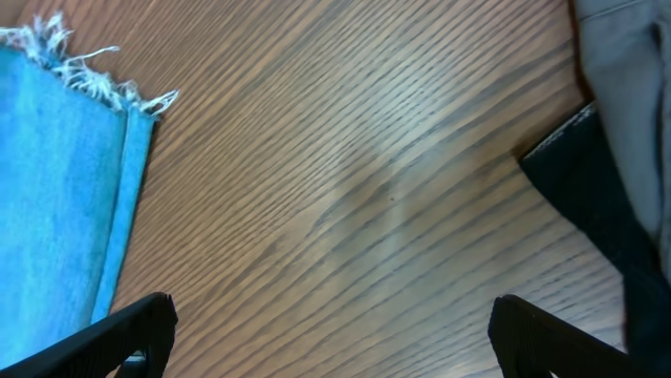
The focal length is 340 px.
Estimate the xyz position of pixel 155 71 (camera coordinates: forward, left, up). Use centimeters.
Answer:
(22.5, 11.8, 7.7)

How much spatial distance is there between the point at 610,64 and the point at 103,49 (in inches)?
11.57

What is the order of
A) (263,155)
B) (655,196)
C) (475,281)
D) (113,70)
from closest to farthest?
(655,196) → (475,281) → (263,155) → (113,70)

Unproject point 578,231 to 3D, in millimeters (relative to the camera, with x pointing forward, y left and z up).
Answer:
(162, -118, -21)

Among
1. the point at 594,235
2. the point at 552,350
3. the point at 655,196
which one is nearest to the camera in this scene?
the point at 552,350

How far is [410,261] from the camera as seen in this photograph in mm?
191

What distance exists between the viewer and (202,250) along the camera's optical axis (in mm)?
237

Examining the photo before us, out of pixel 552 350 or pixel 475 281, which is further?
pixel 475 281

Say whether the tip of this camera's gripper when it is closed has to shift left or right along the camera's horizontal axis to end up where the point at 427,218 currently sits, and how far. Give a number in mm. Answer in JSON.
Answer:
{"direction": "right", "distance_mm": 51}

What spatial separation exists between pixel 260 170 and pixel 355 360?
0.436ft

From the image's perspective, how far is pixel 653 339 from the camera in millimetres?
155

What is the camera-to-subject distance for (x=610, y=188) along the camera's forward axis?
139 mm

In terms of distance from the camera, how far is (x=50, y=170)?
26.8 cm

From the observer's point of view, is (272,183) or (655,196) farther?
(272,183)

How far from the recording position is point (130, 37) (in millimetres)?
227

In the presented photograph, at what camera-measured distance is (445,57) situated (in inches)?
6.62

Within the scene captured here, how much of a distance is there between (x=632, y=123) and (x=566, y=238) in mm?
61

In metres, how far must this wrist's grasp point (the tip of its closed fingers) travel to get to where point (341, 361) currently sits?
0.143

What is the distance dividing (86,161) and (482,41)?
0.267 metres

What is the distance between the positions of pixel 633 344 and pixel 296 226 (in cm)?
18.0

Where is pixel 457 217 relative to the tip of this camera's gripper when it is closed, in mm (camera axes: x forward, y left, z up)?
(84, -66, 19)

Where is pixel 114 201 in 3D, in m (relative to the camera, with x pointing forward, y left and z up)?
(0.249, 0.160, -0.010)

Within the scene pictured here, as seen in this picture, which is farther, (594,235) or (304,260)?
(304,260)

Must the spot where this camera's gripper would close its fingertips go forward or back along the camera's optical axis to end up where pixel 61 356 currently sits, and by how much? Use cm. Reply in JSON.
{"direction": "back", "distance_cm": 3.6}

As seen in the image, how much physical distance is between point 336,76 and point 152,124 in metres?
0.132

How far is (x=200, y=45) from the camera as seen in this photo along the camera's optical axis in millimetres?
211

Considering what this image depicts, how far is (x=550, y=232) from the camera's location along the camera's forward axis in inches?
6.53
